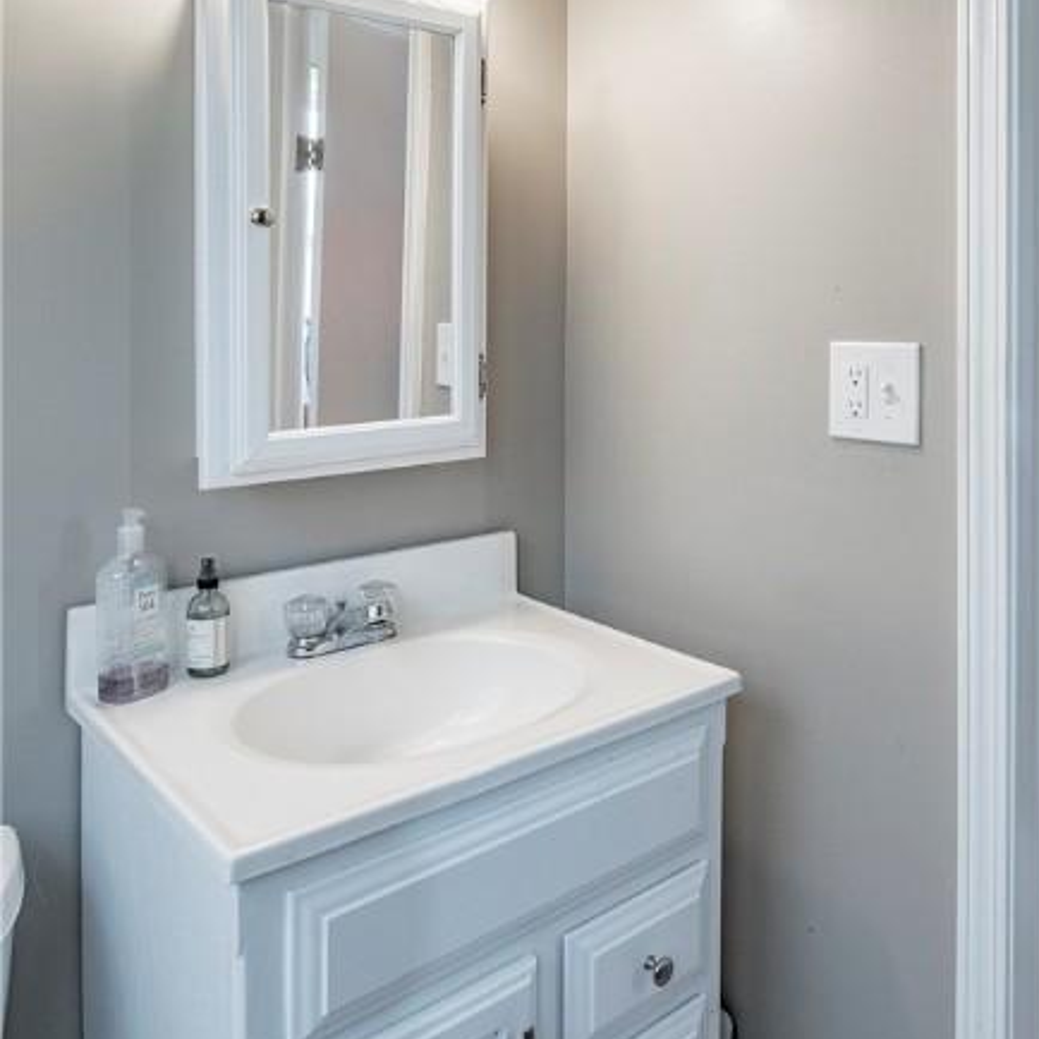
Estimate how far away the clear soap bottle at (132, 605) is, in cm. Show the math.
Edges: (130, 508), (133, 700)
True span ≈ 22.5 cm
Span in pixels = sqrt((133 - 130)^2 + (700 - 508)^2) = 192 px
Focal length ≈ 1030 px
Distance = focal length * true span / span in pixels = 1030 * 22.5 / 192 = 120.7 cm
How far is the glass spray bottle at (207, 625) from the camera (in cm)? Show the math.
Edges: (207, 556), (207, 678)
True span ≈ 15.0 cm
Span in pixels = 678 - 556 = 122 px
Distance = focal length * true span / span in pixels = 1030 * 15.0 / 122 = 126.6 cm
